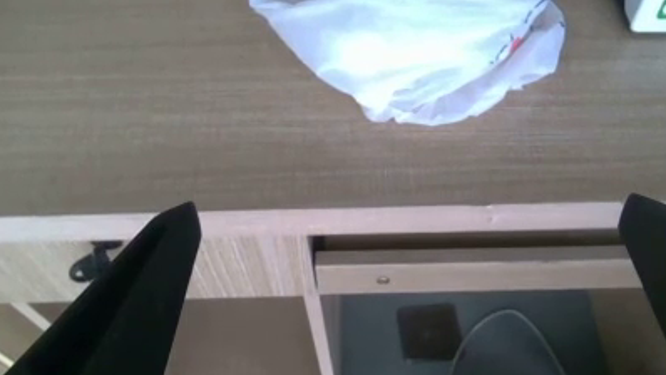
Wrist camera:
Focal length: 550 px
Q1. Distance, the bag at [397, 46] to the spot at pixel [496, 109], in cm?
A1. 9.2 cm

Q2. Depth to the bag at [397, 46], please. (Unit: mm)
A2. 344 mm

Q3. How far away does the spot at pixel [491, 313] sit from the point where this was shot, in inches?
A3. 39.1 in

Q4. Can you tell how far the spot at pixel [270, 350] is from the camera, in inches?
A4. 34.1 in

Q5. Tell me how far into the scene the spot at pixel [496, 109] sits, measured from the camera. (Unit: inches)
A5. 15.3 in

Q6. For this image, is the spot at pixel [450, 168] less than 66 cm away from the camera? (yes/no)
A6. Yes

